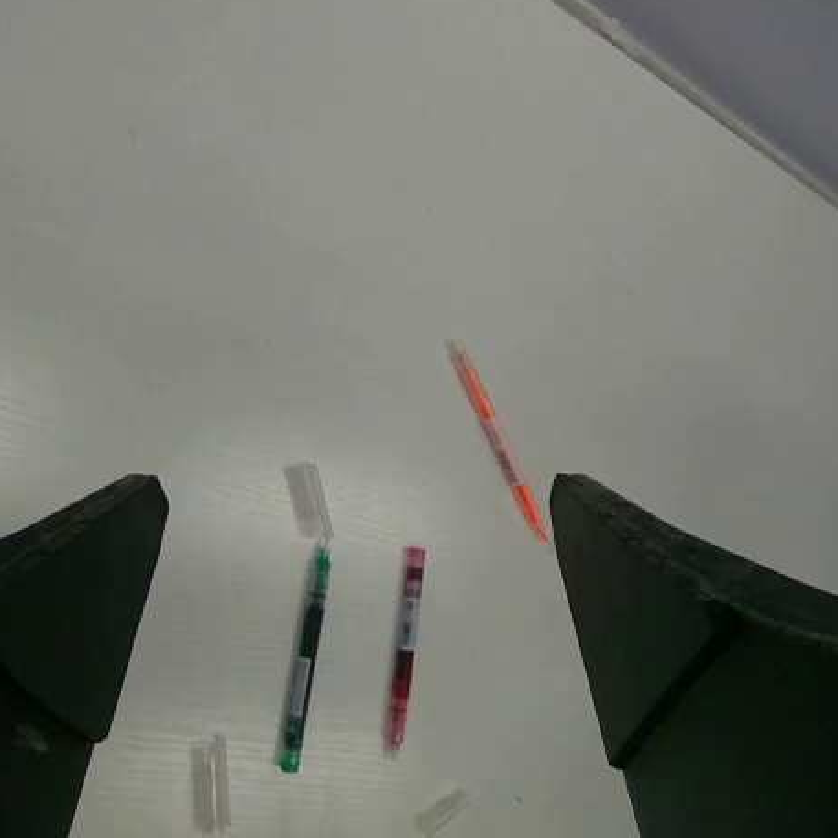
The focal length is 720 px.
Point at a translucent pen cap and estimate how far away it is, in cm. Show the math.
Position in the image: (307, 494)
Edges: (300, 465), (317, 540)
Apparent span = √((317 − 300)² + (540 − 465)²) = 77 px
Actual span ≈ 4.3 cm
Distance = focal length × actual span / apparent span = 720 × 4.3 / 77 = 40.2 cm
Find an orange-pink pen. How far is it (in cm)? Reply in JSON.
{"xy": [464, 369], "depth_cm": 45.7}
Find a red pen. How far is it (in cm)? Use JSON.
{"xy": [417, 554], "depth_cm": 42.6}
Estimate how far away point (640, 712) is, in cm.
10.0
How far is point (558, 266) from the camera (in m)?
0.507
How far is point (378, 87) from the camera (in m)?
0.446
